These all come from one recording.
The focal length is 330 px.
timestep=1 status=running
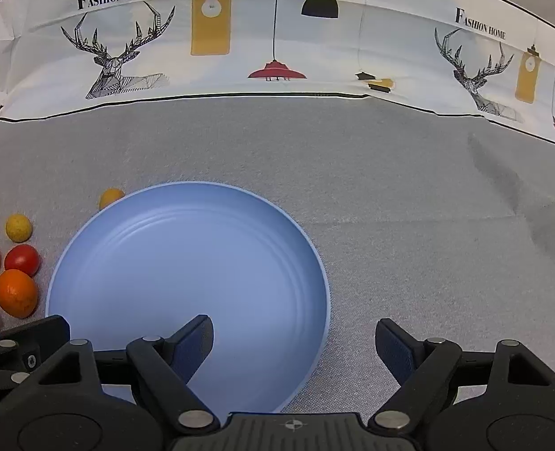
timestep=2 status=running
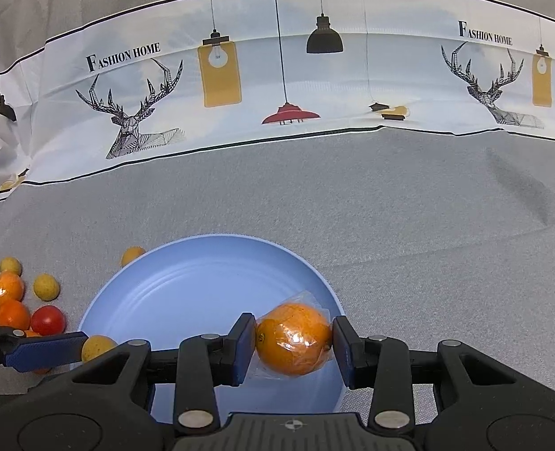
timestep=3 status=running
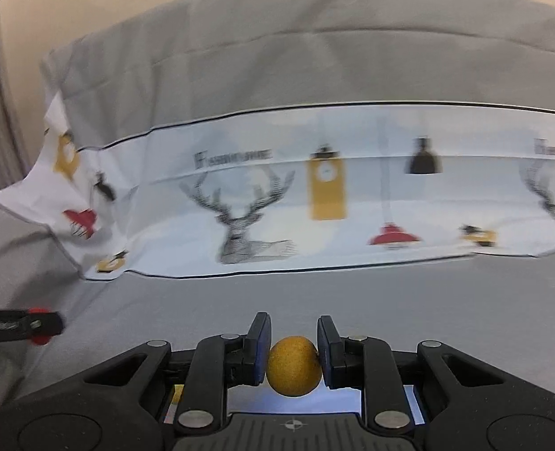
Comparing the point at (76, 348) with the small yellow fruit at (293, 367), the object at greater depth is the point at (76, 348).
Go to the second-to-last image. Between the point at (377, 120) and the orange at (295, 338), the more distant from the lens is the point at (377, 120).
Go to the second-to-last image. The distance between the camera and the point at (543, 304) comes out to 8.5 in.
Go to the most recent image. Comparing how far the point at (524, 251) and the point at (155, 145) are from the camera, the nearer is the point at (524, 251).
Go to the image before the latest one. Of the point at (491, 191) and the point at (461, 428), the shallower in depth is the point at (461, 428).
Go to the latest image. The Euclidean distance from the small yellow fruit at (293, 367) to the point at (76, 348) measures 15.2 in.
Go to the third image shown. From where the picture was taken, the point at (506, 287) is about 14.2 in away.
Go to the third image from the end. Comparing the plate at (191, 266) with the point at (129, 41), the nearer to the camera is the plate at (191, 266).
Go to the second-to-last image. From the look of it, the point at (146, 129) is 18.7 in from the camera.
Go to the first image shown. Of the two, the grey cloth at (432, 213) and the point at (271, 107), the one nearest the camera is the grey cloth at (432, 213).
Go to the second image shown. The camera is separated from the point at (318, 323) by 5.0 in.
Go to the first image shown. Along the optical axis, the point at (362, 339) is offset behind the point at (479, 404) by 6.6 in.
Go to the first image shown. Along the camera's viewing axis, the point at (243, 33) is 17.9 in out.
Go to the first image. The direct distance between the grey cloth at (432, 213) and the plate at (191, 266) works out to 9.0 in.
